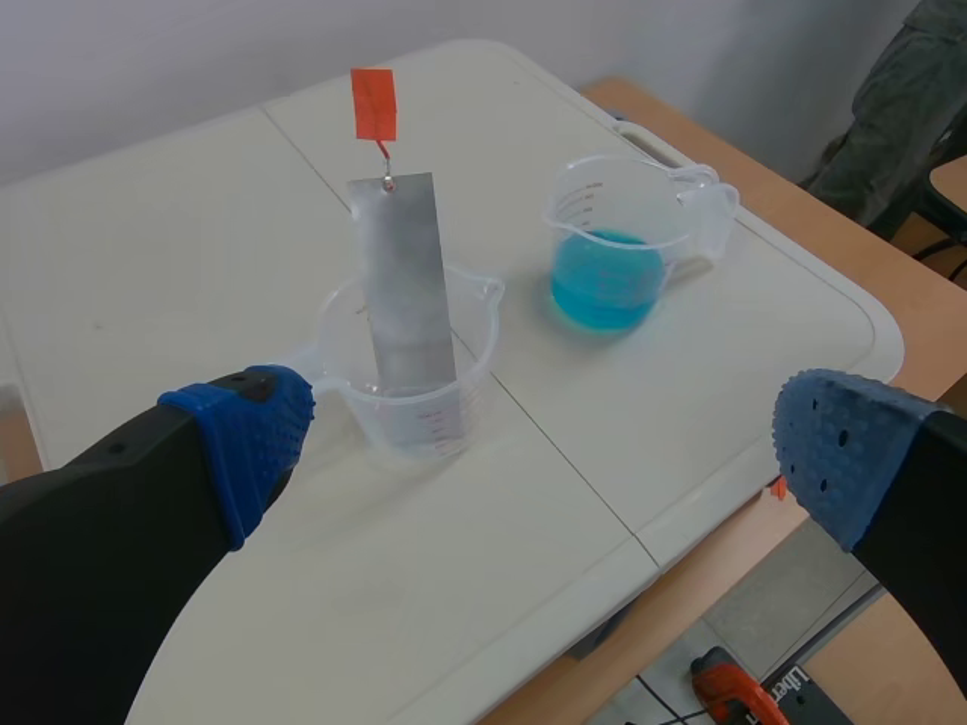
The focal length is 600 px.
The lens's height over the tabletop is 312 millimeters.
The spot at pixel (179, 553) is 230 millimeters above the tabletop.
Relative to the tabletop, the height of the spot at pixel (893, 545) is 231 millimeters.
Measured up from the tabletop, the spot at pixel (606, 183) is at 62 millimeters.
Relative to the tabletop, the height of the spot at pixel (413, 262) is 90 millimeters.
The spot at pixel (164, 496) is 239 millimeters above the tabletop.
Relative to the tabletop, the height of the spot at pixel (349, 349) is 53 millimeters.
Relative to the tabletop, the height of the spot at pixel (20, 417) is 0 millimeters.
